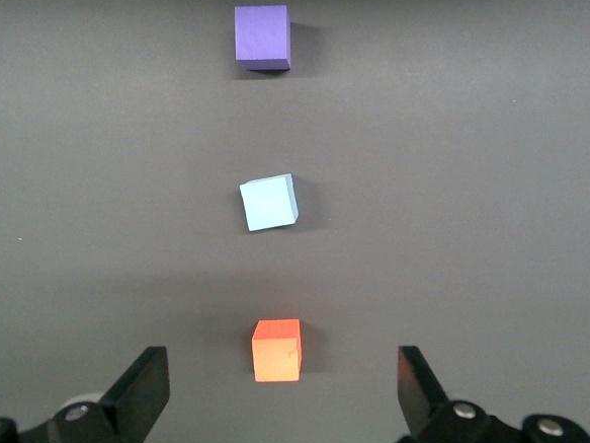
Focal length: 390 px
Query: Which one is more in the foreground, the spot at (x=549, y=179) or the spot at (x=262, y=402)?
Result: spot at (x=549, y=179)
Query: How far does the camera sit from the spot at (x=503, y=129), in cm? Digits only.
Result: 50.7
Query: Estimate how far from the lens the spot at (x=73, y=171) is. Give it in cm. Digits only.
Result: 56.5
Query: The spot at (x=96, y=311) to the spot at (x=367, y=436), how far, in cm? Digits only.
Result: 45.8
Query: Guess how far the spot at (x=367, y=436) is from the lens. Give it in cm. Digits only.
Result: 59.9
